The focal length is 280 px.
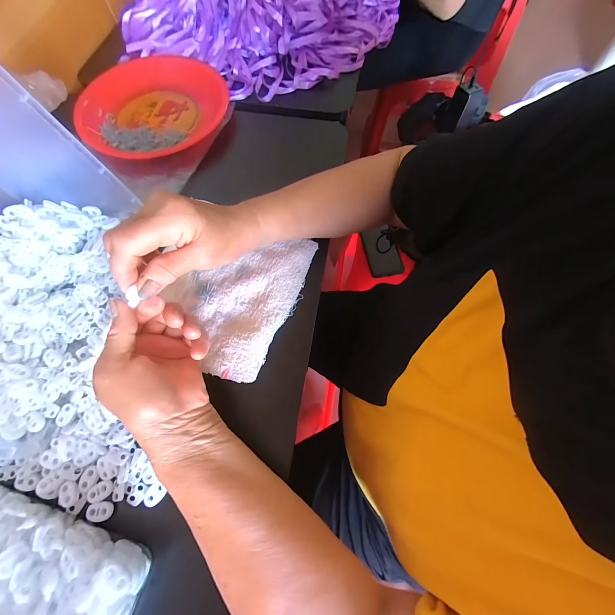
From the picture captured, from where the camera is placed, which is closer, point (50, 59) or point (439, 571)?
point (439, 571)

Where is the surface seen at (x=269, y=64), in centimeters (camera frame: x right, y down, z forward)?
(-6.6, -41.8, 48.3)

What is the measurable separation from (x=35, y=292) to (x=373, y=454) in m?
0.417

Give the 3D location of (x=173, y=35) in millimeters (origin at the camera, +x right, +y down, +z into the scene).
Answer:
(-225, -457, 471)

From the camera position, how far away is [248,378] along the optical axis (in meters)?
0.291

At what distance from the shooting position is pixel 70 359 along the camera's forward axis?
29.3cm

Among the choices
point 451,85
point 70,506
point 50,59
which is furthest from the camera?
point 451,85

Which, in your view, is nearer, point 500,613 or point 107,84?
point 500,613

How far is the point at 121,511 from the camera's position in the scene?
262 mm

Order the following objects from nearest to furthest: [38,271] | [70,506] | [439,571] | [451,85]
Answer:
[439,571], [70,506], [38,271], [451,85]

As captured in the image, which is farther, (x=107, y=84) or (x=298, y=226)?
(x=107, y=84)

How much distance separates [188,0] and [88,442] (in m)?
0.653

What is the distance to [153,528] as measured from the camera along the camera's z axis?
26.5cm

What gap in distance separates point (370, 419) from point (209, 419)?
16.7 cm

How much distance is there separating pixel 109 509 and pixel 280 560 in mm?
174

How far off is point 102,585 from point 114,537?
0.053 m

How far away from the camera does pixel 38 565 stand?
224 millimetres

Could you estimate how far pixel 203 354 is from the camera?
0.828 feet

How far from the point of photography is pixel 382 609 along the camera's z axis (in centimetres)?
21.1

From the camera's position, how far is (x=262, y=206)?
0.280 meters

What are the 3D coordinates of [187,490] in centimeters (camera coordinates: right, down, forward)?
(-8.8, 13.4, 20.6)

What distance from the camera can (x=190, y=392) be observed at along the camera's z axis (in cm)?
23.7

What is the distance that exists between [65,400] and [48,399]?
0.049 ft
